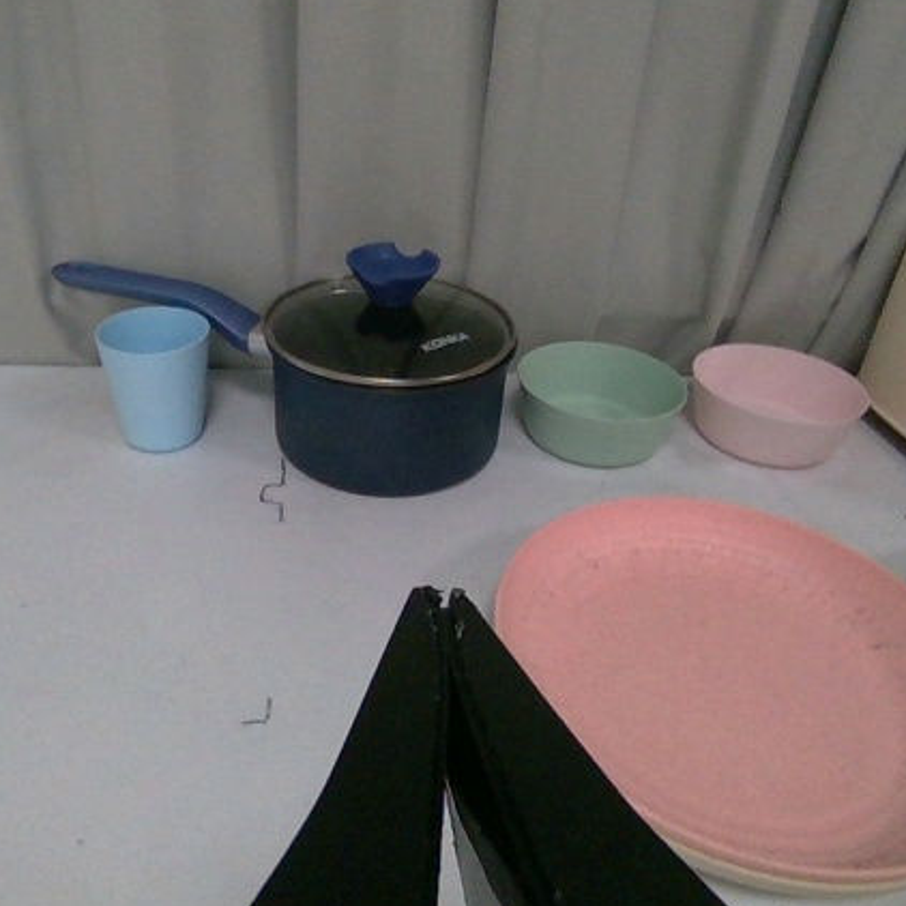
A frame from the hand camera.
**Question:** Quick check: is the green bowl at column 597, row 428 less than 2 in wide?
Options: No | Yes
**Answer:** No

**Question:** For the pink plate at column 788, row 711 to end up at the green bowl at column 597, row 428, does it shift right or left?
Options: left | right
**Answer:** left

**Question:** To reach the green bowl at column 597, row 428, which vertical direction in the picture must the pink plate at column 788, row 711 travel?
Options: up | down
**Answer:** up

